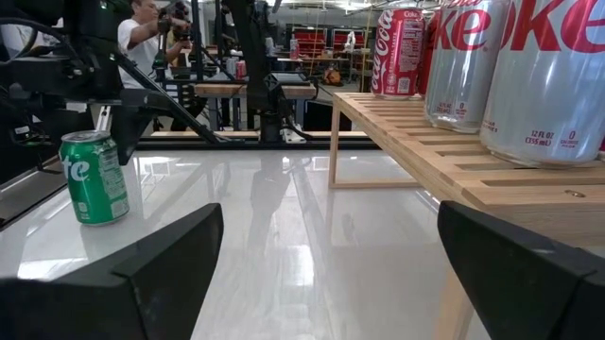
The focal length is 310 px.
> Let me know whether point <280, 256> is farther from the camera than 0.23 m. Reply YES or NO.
YES.
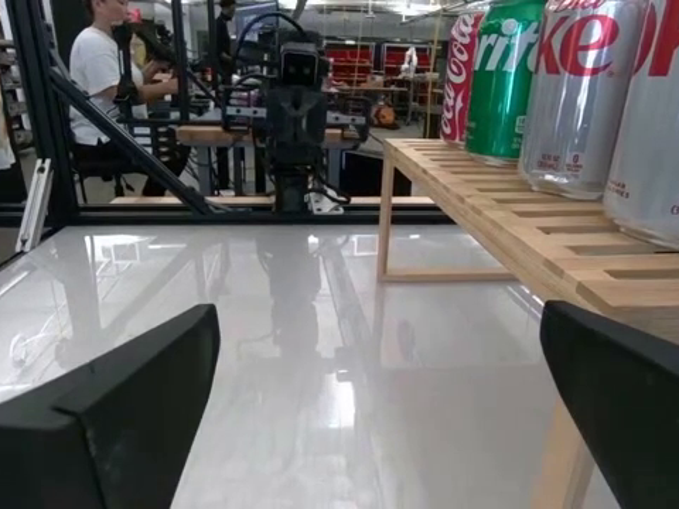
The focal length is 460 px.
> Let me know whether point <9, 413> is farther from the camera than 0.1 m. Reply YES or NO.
NO.
